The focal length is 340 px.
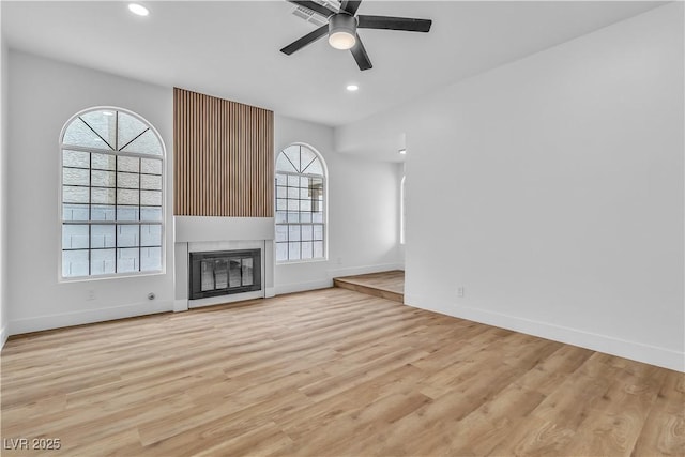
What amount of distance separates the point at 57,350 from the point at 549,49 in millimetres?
5966

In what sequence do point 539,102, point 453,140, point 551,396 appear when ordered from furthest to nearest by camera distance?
point 453,140
point 539,102
point 551,396

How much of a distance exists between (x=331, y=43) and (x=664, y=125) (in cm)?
298

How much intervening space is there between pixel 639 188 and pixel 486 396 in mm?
2393

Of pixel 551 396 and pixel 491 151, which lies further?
pixel 491 151

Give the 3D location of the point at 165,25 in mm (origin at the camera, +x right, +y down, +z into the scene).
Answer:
(-1678, -1926, 3178)

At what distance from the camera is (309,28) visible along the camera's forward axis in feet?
10.7

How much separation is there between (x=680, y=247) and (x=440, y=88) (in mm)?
3149

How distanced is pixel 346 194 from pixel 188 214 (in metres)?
3.06

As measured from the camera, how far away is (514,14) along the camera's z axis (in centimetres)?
302

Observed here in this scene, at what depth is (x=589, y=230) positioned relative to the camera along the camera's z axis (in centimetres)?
336

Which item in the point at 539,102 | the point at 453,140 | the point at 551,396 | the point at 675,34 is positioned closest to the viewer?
the point at 551,396

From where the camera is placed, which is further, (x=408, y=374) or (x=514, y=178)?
(x=514, y=178)

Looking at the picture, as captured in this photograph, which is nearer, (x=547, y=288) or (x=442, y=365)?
(x=442, y=365)

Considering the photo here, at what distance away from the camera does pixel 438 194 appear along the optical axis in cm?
470

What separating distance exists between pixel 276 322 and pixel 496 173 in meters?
3.28

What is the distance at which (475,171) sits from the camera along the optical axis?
4270mm

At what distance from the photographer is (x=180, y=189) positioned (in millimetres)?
4840

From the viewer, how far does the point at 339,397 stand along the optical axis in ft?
7.93

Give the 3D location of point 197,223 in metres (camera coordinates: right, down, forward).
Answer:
(-2.16, -0.08, 4.99)

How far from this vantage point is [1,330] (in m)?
3.39

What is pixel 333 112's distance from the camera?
5.75 metres

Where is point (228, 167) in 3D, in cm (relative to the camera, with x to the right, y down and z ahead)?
(-180, -96, 529)
